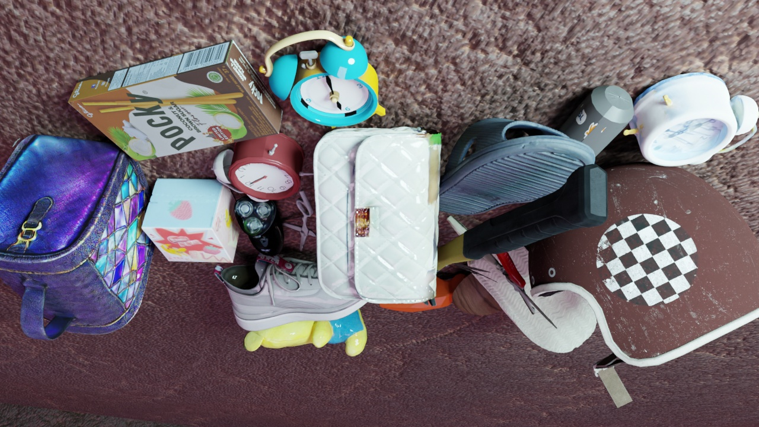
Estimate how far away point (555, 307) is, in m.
0.79
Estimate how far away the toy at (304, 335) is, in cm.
96.7
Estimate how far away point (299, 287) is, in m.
0.81
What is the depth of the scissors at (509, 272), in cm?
70.0
